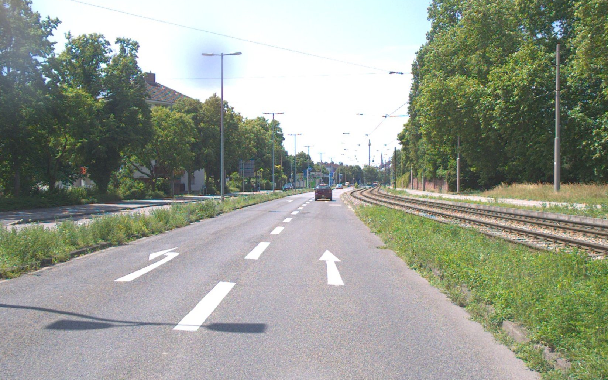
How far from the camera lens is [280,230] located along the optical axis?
19.8m

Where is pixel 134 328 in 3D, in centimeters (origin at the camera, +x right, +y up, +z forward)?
(-180, -141, 641)

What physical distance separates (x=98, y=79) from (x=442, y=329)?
48.5m

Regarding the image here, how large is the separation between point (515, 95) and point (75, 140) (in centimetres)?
3527

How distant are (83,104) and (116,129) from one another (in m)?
7.40

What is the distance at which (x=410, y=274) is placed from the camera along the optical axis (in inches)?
414

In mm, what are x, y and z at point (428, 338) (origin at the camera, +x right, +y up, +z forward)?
(1299, -1477, 6175)

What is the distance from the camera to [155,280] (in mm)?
9628

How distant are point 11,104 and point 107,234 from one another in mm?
24787

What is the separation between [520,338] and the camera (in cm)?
617

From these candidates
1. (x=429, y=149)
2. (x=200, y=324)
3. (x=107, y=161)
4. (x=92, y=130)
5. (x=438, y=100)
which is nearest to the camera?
(x=200, y=324)

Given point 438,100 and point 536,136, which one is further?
point 438,100

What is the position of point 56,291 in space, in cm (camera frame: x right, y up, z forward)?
(-352, -137, 857)

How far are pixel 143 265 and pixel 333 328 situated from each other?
585 cm

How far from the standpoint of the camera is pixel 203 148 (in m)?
79.4

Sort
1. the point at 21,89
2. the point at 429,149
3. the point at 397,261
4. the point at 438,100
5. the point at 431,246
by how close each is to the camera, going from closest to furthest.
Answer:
the point at 431,246, the point at 397,261, the point at 21,89, the point at 438,100, the point at 429,149

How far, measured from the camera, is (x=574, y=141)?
50029 millimetres

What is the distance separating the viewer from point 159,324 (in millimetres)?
6567

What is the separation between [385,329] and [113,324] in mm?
3007

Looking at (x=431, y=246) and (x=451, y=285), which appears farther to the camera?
(x=431, y=246)

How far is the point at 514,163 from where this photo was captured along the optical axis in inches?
2200

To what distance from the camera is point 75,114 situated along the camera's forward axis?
4129 centimetres

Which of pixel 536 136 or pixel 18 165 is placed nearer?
pixel 18 165
